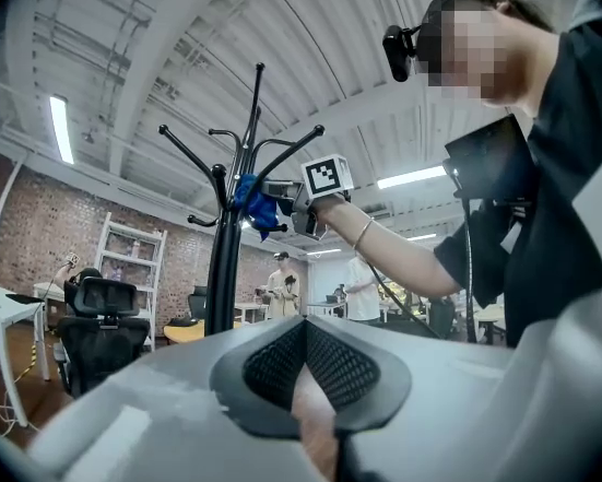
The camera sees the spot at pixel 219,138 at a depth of 1760mm.
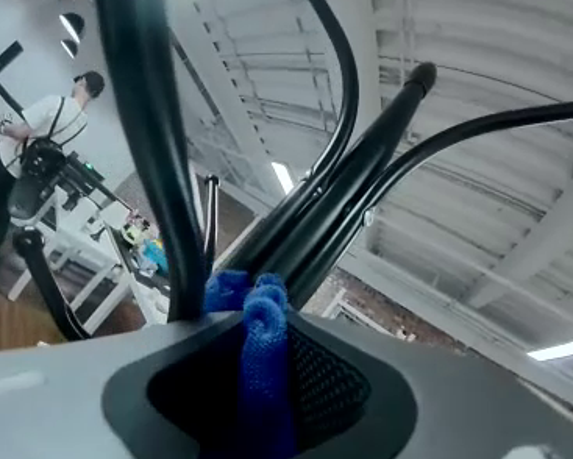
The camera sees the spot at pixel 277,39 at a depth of 1640mm.
